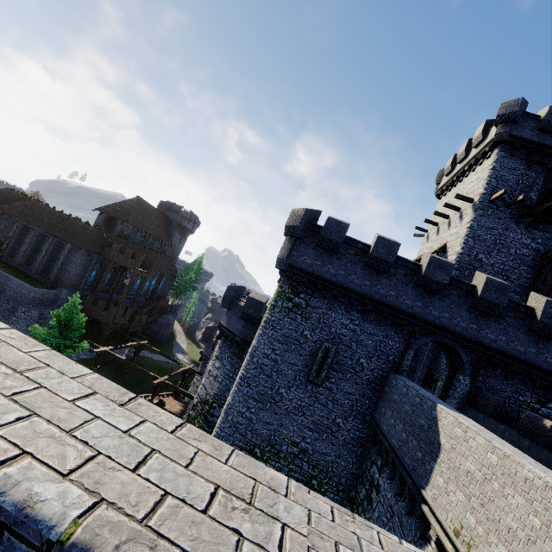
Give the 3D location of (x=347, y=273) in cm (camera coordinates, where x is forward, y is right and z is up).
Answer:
(1600, 412, 12)

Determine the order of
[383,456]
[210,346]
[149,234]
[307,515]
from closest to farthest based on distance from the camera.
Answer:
[307,515], [383,456], [210,346], [149,234]

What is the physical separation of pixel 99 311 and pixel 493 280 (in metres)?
42.9

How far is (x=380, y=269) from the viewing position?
15.5m

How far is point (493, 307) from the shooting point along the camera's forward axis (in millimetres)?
14523

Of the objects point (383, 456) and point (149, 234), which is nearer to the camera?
point (383, 456)

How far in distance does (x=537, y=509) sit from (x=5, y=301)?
45.3m

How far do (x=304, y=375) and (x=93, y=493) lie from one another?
51.9ft

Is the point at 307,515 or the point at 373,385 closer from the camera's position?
the point at 307,515

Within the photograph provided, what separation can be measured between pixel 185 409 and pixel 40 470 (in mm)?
28852

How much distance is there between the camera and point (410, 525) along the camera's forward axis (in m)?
9.25

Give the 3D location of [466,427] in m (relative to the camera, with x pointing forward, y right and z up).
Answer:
(7.89, 5.44, -4.33)

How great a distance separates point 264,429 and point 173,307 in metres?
53.4

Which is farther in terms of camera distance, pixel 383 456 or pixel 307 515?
pixel 383 456

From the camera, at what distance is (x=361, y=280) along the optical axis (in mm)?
15859

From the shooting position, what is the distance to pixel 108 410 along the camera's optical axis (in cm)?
164

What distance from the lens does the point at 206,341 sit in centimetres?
3459

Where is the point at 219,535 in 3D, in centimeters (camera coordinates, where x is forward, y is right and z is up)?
(116, -24, -109)

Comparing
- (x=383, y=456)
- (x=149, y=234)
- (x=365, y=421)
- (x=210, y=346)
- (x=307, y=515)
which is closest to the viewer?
(x=307, y=515)

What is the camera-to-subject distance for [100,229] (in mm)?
44594

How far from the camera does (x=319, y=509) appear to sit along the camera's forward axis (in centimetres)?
159

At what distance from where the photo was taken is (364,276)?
52.1ft

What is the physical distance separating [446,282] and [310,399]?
9.86 metres
